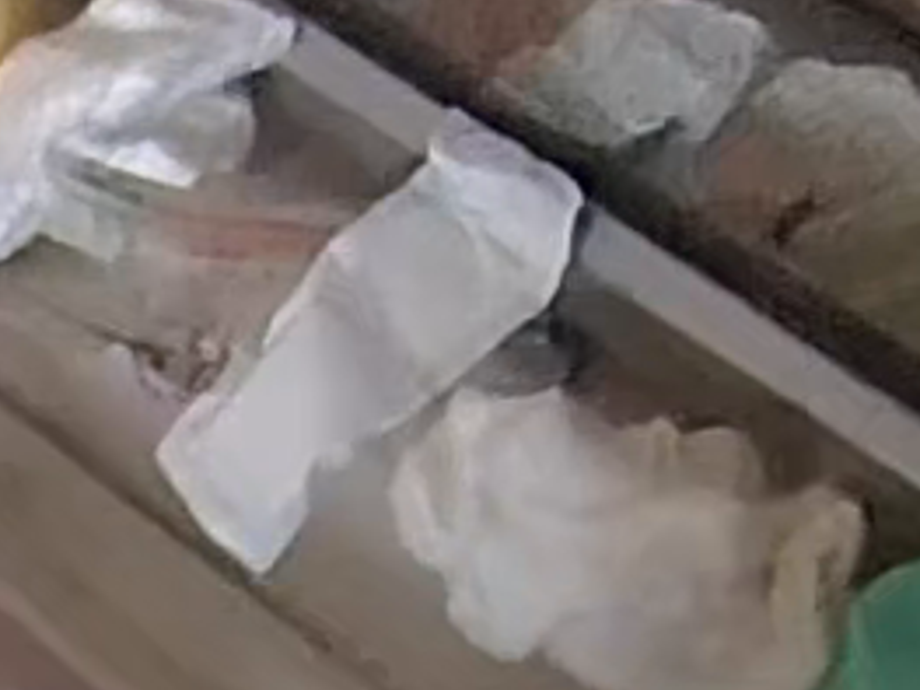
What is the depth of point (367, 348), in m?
0.330
